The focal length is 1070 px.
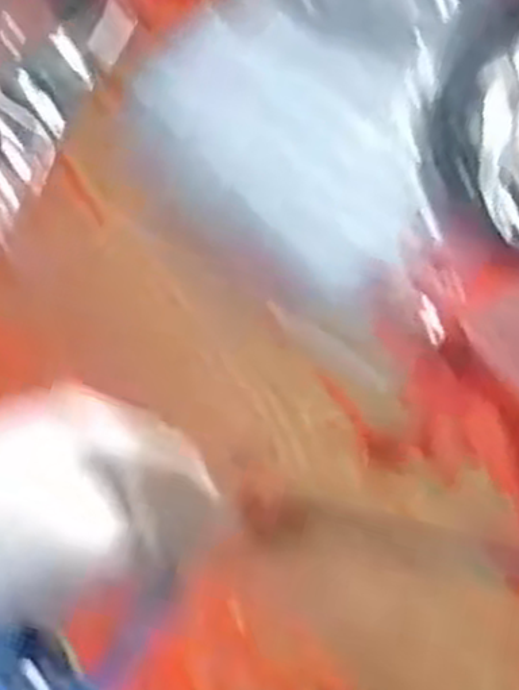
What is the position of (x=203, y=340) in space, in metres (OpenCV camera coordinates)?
(-0.043, -0.003, 0.829)

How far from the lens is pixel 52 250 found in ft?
2.679

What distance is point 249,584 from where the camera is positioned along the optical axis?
74.9 centimetres

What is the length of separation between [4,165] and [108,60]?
12.6cm

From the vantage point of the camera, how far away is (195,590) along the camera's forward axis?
2.468 feet

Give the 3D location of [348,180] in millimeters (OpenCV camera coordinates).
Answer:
(73, -136, 879)

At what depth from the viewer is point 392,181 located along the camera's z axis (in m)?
0.858

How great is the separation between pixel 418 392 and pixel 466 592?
0.149m

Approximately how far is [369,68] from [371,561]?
1.292 feet

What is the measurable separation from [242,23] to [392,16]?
130 millimetres

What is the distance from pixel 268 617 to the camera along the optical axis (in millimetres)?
745

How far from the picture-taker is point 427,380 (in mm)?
809

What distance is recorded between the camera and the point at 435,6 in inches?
33.33

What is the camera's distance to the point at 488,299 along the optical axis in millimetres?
817

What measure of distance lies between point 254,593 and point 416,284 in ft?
0.886

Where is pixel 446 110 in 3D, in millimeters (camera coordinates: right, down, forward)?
(149, -187, 848)

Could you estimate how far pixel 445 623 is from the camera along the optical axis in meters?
0.744
